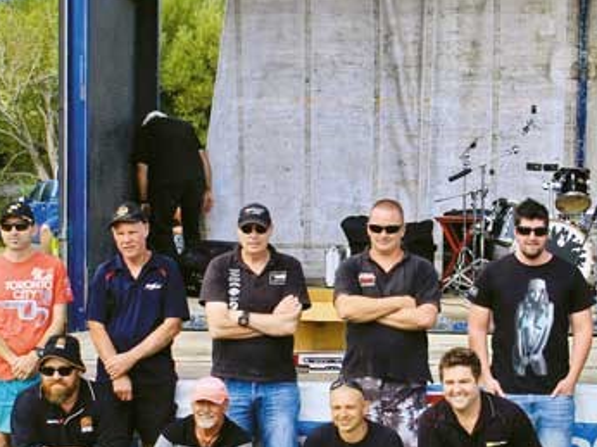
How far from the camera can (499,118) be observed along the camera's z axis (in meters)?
11.0

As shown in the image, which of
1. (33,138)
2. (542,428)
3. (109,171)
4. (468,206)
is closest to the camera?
(542,428)

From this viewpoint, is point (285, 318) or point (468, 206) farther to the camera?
point (468, 206)

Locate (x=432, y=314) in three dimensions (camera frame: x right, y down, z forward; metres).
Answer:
(0.58, 0.40, 5.36)

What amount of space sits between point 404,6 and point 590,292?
599cm

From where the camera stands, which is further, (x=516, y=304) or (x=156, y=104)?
(x=156, y=104)

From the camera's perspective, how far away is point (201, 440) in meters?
5.30

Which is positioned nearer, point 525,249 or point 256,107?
point 525,249

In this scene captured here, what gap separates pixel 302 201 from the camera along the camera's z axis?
36.7 feet

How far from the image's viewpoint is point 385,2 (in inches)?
436

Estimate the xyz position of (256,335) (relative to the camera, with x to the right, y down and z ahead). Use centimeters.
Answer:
(-19, 50, 553)

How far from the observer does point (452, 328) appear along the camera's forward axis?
770cm

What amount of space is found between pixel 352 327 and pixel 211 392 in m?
0.74

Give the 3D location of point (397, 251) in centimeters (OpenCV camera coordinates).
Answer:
(44, 13, 553)

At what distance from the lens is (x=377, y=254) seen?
552 centimetres

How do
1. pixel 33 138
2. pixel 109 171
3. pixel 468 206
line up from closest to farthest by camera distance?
pixel 109 171
pixel 468 206
pixel 33 138

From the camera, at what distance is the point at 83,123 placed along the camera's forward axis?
7781 millimetres

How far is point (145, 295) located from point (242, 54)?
18.9 ft

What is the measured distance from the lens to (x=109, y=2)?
910 centimetres

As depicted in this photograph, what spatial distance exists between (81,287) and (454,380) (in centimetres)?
339

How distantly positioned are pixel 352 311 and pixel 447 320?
2.77m

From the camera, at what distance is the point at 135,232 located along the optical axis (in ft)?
18.5

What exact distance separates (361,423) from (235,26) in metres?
6.55
